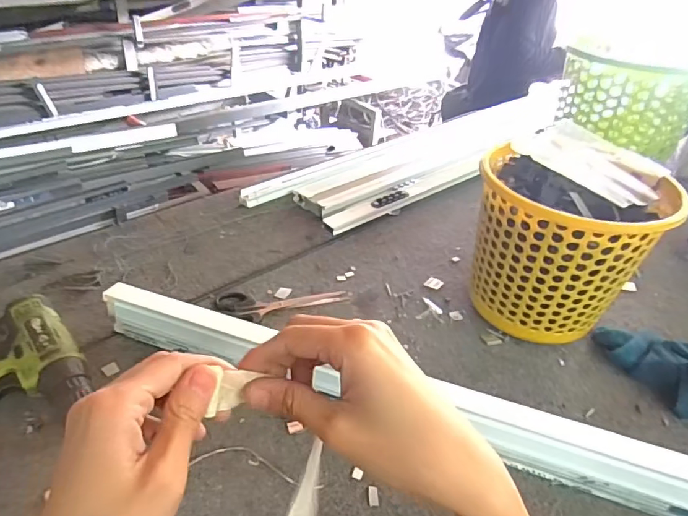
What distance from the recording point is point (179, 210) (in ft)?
2.729

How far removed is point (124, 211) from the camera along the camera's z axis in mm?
1330

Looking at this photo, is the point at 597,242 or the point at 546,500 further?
the point at 597,242

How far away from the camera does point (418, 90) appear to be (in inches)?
93.69

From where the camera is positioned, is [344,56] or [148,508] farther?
[344,56]

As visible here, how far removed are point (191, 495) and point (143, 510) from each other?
0.255 m

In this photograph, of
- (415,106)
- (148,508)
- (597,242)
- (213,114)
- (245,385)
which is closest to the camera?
(148,508)

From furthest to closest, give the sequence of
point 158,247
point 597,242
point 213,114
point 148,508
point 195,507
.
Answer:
point 213,114, point 158,247, point 597,242, point 195,507, point 148,508

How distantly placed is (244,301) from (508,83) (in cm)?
121.4

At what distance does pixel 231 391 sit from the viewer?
24.9cm

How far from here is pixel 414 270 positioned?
2.362 ft

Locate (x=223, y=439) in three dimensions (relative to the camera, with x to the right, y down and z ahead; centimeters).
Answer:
(-11.8, 17.6, 46.5)

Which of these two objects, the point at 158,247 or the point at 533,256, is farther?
the point at 158,247

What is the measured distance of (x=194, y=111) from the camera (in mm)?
1923

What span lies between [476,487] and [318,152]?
183.3cm

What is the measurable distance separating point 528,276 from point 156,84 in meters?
1.719

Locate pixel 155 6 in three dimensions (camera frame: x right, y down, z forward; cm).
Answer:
(-67.1, -89.3, 168.5)

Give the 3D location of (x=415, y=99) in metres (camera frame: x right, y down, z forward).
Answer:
(0.328, -0.738, 2.307)

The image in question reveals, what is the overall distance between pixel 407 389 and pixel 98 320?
50.6 centimetres

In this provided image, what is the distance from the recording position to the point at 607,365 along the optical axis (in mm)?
586

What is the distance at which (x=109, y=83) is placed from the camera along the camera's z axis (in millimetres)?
1742

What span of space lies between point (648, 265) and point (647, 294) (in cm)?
6.2

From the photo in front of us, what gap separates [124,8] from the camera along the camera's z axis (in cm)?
165.8
